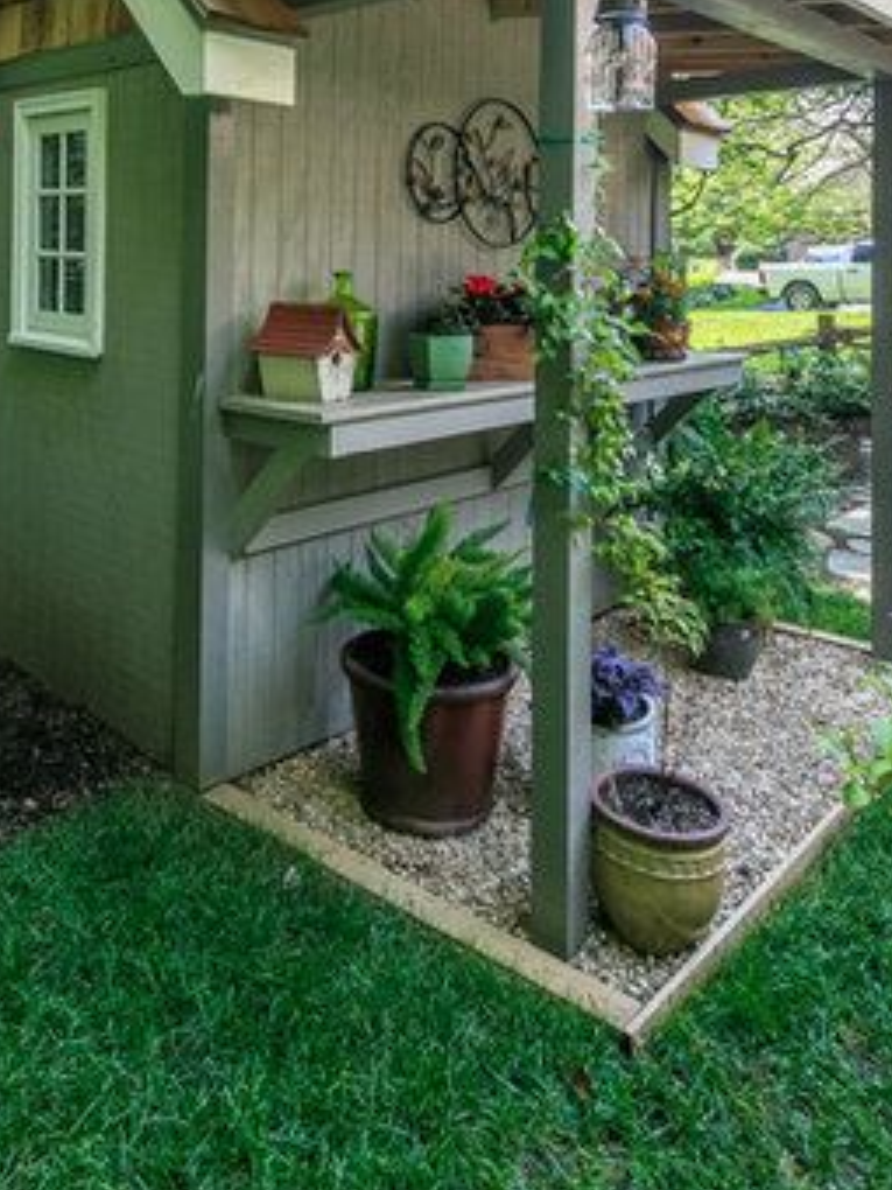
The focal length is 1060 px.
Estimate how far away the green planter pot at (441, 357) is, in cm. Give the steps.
Opposite edges: (409, 359), (473, 359)
Physical span ≈ 20.9 cm
Apparent span = 473 − 409 = 64 px
Depth = focal length × physical span / apparent span = 1060 × 20.9 / 64 = 346.2 cm
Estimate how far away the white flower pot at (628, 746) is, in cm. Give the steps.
Opposite edges: (661, 699), (594, 782)
Physical span ≈ 32.5 cm
Apparent span = √((661 − 594)² + (782 − 699)²) = 107 px
Depth = focal length × physical span / apparent span = 1060 × 32.5 / 107 = 322.0 cm
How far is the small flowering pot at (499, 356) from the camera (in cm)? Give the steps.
Opposite edges: (475, 352), (535, 352)
Physical span ≈ 20.9 cm
Apparent span = 535 − 475 = 60 px
Depth = focal length × physical span / apparent span = 1060 × 20.9 / 60 = 369.2 cm
